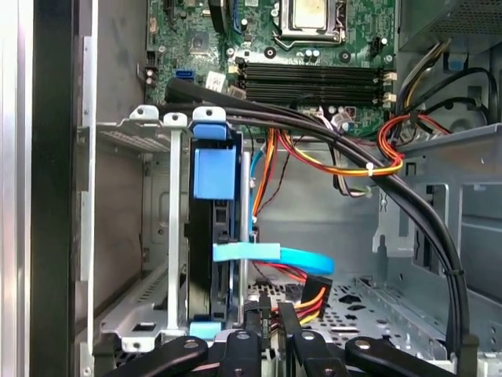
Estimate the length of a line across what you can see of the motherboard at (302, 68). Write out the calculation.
True span ≈ 24.2 cm
Edge pixels: (146, 68), (392, 68)
Span in the image = 392 − 146 = 246 px
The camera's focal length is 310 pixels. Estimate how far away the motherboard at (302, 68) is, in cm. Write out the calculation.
Depth = focal length × true span ÷ span in the image = 310 × 24.2 ÷ 246 = 30.5 cm
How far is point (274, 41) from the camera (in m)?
0.303
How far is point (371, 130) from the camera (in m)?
0.309
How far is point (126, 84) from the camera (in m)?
0.255
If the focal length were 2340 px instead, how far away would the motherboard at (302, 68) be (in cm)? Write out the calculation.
Depth = focal length × true span ÷ span in the image = 2340 × 24.2 ÷ 246 = 230.2 cm
